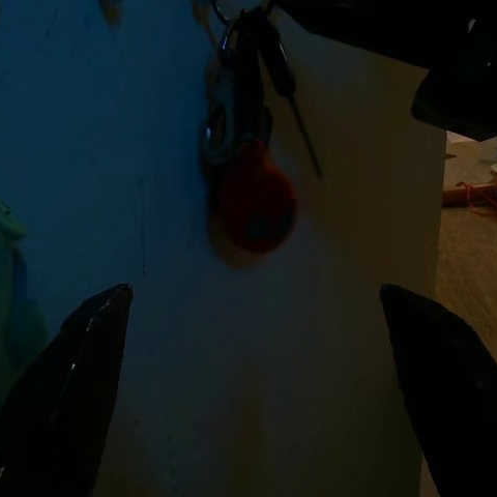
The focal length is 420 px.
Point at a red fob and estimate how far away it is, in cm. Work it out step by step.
Pixel: (253, 203)
Edges: (221, 224), (286, 178)
Span in pixels = sqrt((286 - 221)^2 + (224 - 178)^2) = 80 px
Actual span ≈ 3.8 cm
Distance from the camera = focal length * actual span / span in pixels = 420 * 3.8 / 80 = 19.9 cm
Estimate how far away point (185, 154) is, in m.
0.18
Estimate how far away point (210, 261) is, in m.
0.20
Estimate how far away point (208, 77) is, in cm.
18.4
